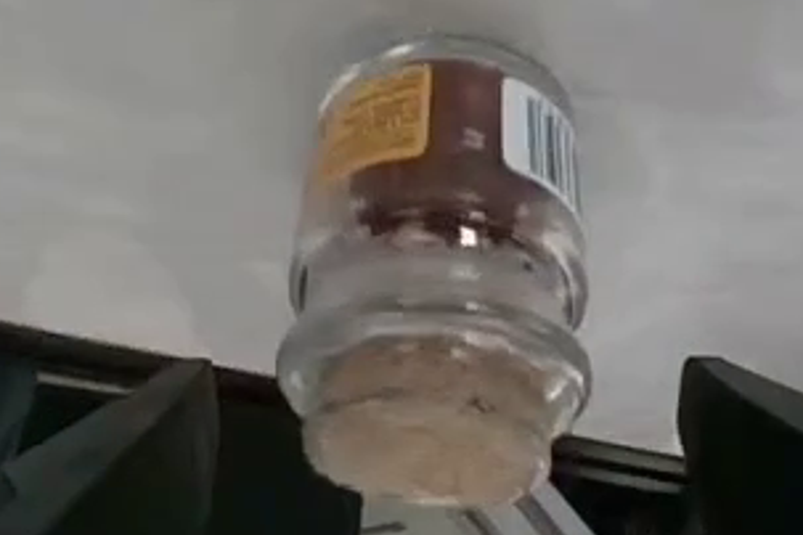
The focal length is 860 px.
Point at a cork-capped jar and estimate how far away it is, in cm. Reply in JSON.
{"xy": [438, 271], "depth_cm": 11.4}
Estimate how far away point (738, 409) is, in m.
0.091
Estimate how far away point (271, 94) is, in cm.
15.6
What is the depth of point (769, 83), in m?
0.142
